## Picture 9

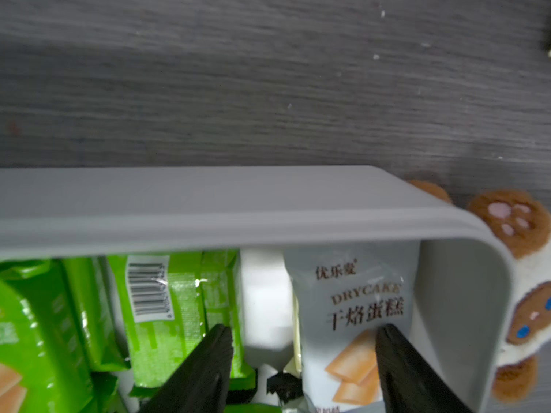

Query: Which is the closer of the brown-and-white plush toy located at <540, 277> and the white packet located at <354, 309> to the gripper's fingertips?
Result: The white packet
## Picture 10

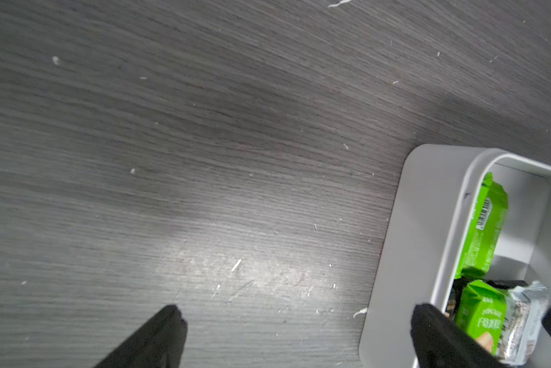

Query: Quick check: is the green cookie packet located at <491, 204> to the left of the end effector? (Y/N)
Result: N
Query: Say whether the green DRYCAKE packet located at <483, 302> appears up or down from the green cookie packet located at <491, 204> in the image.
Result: Down
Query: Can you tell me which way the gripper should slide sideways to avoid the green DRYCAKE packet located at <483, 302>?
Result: Left
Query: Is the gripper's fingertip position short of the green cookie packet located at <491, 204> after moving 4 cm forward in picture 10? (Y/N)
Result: Y
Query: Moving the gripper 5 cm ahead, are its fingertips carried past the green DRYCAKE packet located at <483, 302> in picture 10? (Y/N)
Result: N
